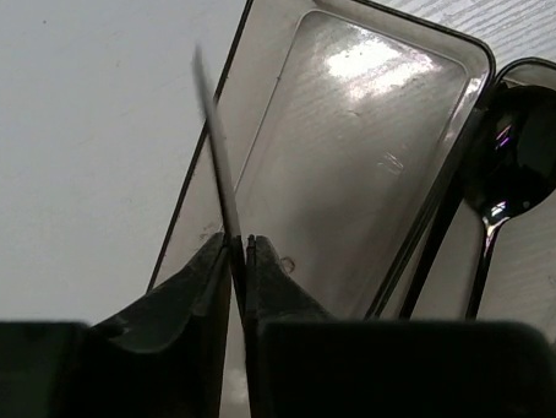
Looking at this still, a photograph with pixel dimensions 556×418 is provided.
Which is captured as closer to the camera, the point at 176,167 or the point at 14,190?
the point at 176,167

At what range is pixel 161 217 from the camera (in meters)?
0.246

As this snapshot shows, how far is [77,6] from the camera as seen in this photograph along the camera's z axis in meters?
0.233

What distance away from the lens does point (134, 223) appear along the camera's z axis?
25.1 centimetres

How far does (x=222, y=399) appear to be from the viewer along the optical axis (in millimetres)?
254

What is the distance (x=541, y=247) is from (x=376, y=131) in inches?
3.20

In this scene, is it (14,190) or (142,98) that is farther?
(14,190)

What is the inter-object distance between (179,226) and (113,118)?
66 mm

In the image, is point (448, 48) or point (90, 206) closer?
point (448, 48)

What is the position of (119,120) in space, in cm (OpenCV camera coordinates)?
(-8.1, -4.5, 24.0)

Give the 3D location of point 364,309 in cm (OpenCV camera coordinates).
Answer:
(3.9, 4.6, 22.4)

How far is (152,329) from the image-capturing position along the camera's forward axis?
0.252ft

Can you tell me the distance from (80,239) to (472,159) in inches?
7.97

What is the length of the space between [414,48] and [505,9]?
0.118 ft

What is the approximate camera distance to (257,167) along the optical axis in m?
0.225

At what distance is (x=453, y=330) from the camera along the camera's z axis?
35mm

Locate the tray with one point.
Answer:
(385, 14)

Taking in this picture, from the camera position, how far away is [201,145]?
0.229 metres
